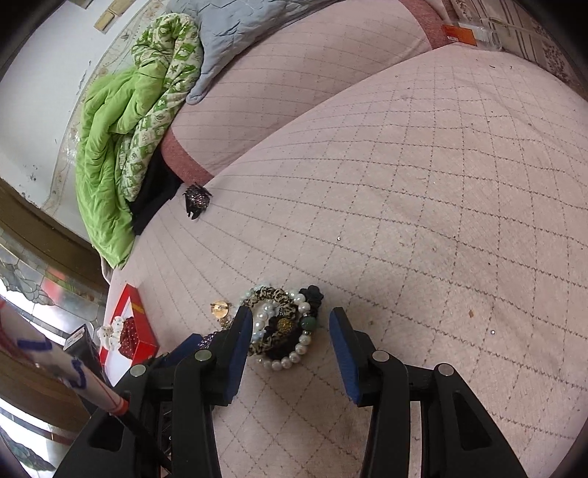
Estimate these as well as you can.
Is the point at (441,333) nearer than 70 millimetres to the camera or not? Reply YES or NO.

NO

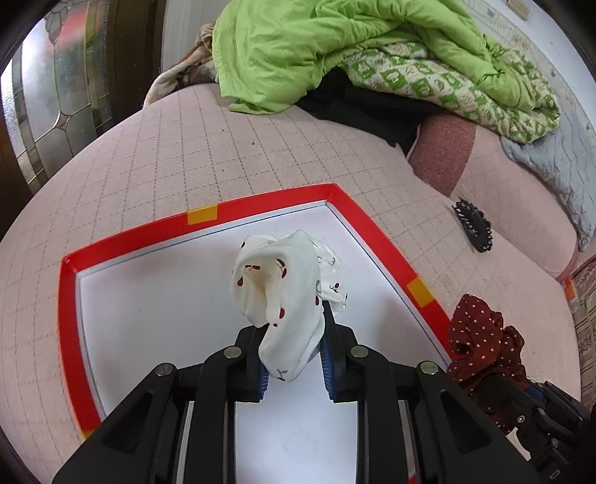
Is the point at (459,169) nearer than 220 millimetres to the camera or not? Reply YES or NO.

NO

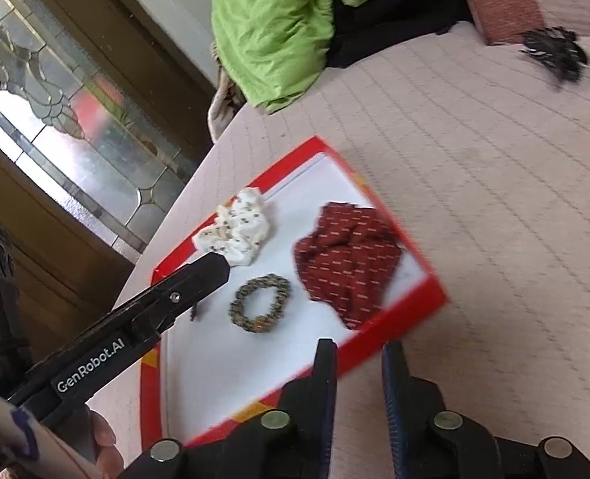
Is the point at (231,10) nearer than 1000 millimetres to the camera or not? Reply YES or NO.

YES

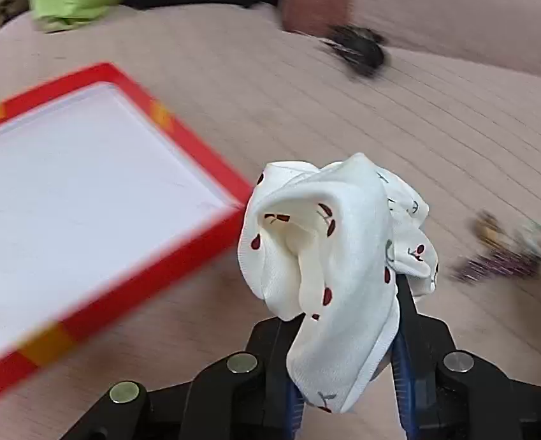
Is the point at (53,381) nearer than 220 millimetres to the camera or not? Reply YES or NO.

YES

